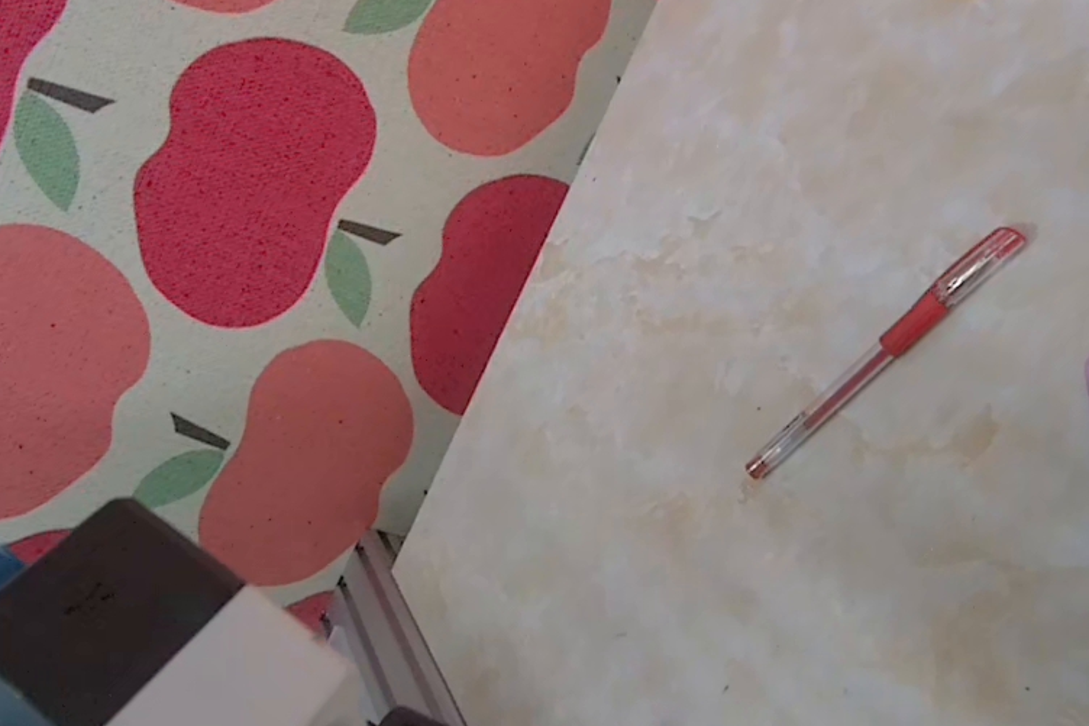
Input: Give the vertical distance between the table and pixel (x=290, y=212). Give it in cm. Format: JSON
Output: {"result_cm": 15.2}
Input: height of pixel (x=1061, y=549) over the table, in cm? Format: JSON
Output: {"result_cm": 0.0}
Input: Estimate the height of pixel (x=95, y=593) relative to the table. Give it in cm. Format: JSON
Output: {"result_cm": 29.3}
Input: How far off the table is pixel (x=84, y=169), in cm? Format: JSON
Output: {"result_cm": 27.6}
